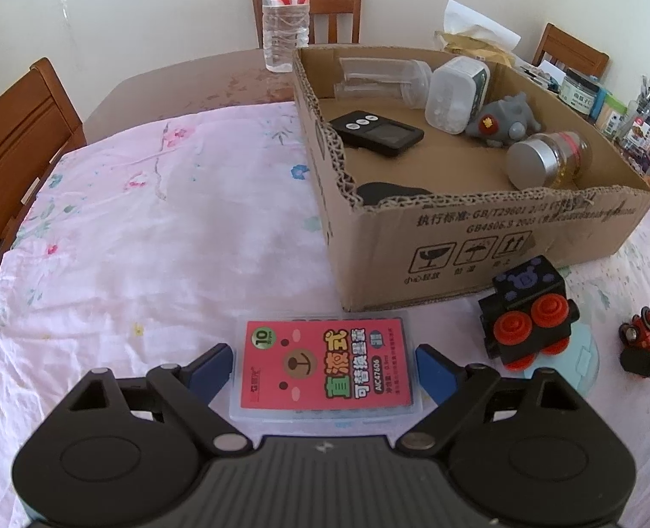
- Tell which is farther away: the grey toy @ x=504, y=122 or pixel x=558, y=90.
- pixel x=558, y=90
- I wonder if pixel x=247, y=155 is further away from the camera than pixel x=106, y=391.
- yes
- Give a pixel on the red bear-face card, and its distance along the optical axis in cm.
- x=326, y=366, 14.1 cm
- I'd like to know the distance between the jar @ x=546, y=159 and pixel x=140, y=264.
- 28.5 cm
